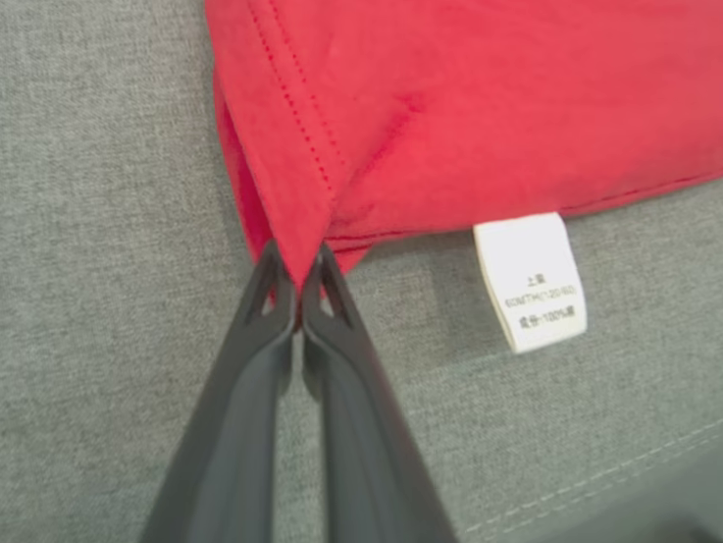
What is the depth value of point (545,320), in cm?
12 centimetres
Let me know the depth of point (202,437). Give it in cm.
6 centimetres
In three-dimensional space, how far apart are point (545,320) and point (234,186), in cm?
8 centimetres
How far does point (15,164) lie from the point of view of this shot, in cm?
10 centimetres
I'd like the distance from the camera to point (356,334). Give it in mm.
80 millimetres
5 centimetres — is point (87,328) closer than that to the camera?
no
